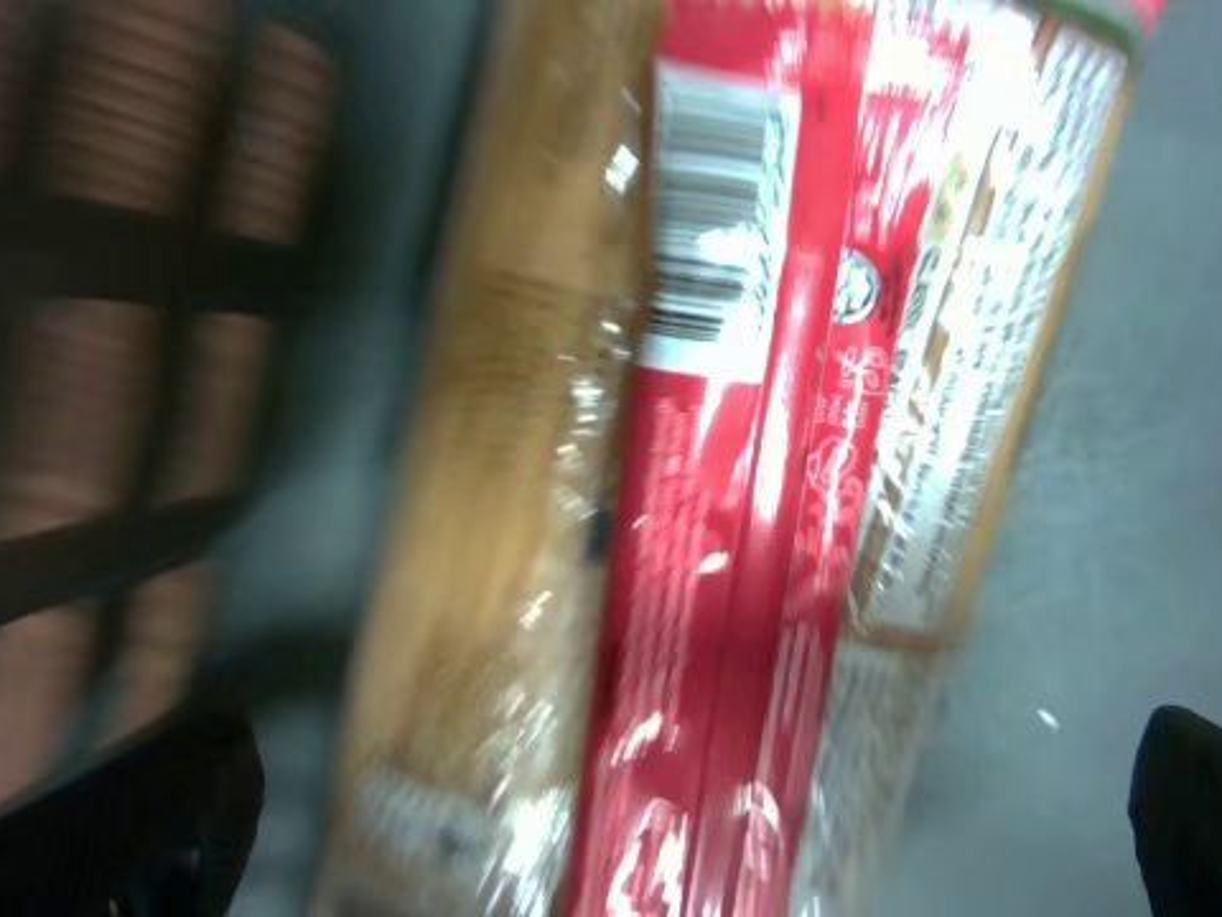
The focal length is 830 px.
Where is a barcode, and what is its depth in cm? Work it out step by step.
Position in the image: (726, 123)
Edge pixels: (709, 375), (730, 80)
Span in pixels = sqrt((730 - 709)**2 + (375 - 80)**2) = 296 px
Real span ~ 3.3 cm
Distance from the camera = focal length * real span / span in pixels = 830 * 3.3 / 296 = 9.3 cm
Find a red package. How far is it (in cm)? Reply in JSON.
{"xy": [739, 508], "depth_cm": 9.7}
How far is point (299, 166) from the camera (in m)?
0.11
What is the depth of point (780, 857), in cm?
10.7
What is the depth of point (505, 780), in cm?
10.9
